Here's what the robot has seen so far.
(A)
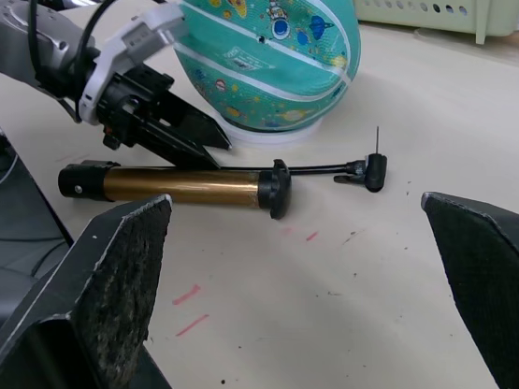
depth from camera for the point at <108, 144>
about 30.4 cm
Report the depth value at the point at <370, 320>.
about 22.5 cm
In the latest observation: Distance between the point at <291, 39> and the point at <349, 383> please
about 25.2 cm
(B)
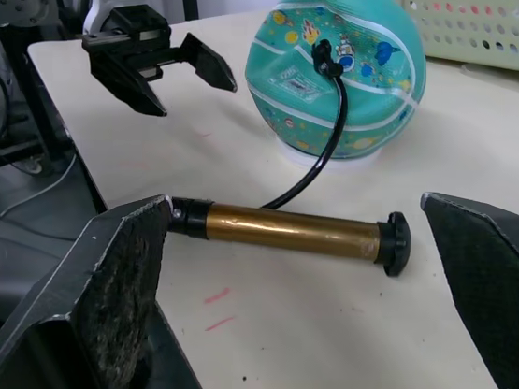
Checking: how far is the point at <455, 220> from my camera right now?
about 8.7 cm
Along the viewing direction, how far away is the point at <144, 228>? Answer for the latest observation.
about 8.4 cm
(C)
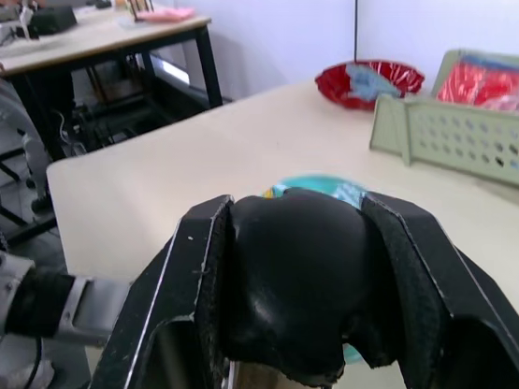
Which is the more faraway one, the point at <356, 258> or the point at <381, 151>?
the point at <381, 151>
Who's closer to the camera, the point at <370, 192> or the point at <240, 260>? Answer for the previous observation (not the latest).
the point at <240, 260>
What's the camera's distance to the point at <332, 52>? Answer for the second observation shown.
about 32.9 cm
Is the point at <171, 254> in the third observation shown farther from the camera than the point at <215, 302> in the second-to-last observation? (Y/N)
N
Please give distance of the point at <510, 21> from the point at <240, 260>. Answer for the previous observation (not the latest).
about 50.3 cm
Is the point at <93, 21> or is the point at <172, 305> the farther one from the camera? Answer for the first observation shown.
the point at <93, 21>
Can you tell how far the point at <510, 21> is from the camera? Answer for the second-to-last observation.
about 48.8 cm
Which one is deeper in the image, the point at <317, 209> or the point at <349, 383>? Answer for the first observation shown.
the point at <317, 209>
